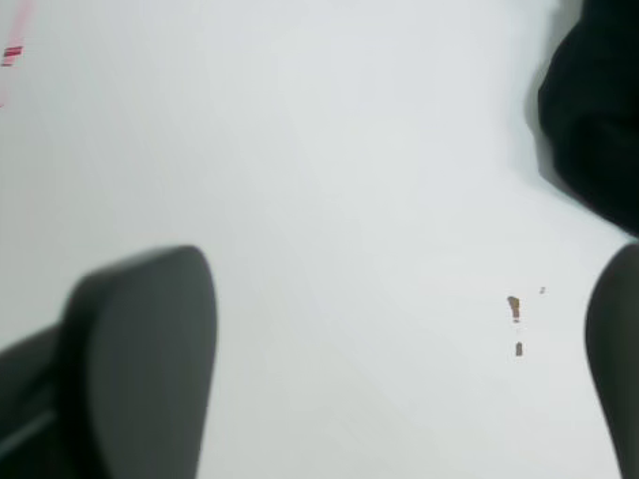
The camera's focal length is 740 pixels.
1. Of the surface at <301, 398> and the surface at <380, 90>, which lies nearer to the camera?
The surface at <301, 398>
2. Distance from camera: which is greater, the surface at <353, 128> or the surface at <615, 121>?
The surface at <353, 128>
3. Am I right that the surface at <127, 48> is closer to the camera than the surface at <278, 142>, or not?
No
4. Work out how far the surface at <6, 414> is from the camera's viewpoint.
77 millimeters
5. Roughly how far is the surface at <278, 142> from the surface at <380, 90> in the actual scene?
48 millimeters
